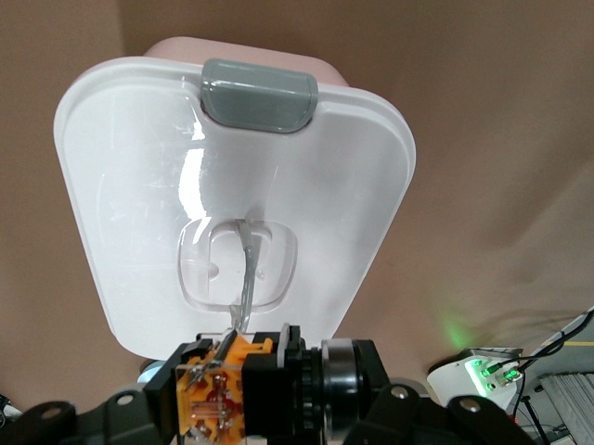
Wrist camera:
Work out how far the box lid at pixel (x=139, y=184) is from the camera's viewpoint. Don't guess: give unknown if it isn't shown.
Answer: 236 mm from the camera.
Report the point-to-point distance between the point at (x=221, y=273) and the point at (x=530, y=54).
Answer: Approximately 376 mm.
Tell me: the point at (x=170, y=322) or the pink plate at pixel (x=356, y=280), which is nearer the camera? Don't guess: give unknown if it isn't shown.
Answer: unknown
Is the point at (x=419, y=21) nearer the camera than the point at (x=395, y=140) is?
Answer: no
